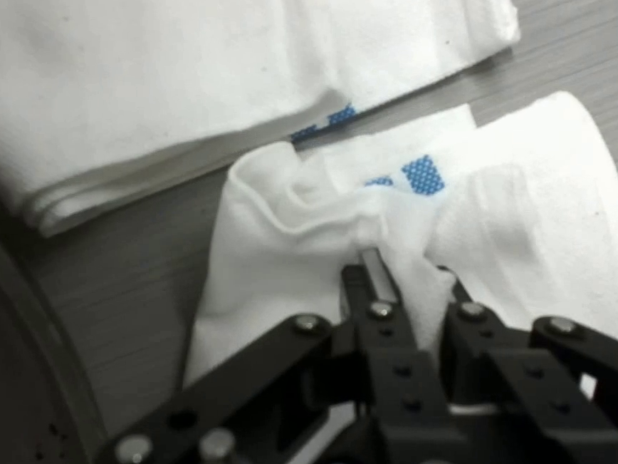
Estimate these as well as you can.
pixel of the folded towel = (126, 65)
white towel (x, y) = (542, 242)
